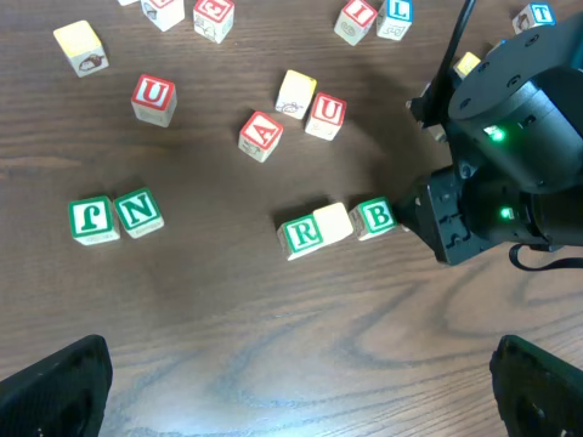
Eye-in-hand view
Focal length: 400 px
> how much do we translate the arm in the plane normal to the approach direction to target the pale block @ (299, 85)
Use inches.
0.1 inches right and 0.8 inches up.
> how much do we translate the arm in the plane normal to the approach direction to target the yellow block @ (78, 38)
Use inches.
7.6 inches left and 2.5 inches up.
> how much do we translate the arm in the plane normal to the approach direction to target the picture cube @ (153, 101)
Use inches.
4.9 inches left and 0.5 inches up.
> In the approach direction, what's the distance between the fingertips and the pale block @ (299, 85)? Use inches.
12.7 inches.
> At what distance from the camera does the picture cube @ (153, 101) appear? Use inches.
13.5 inches.
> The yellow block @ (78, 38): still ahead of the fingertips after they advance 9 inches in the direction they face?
Yes.
